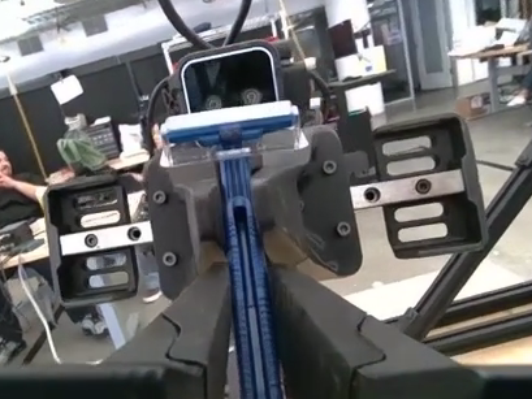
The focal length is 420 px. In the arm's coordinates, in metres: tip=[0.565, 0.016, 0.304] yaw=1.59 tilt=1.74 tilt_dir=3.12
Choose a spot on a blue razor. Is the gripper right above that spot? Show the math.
Blue razor: pixel (243, 252)
Going straight down, the gripper lands at: (253, 285)
Offset right in the image ≈ 0.000 m
Offset up in the image ≈ -0.006 m (as if seen from straight overhead; perspective puts the point's pixel above the landing spot)
Image right, in the arm's axes = (cos(yaw), sin(yaw)) = (cos(1.59), sin(1.59)) = (-0.019, 1.000)
Image up, in the arm's axes = (-sin(yaw), cos(yaw)) = (-1.000, -0.019)
Move = offset right × image right + offset up × image up = 0.000 × (-0.019, 1.000) + (-0.006) × (-1.000, -0.019) = (0.006, 0.000) m
New position = tip + move = (0.565, 0.016) + (0.006, 0.000) = (0.571, 0.016) m
Length of the move = √(0.006² + 0.000²) = 0.006 m
Lined up (within 0.02 m)? 0.006 < 0.02, so yes
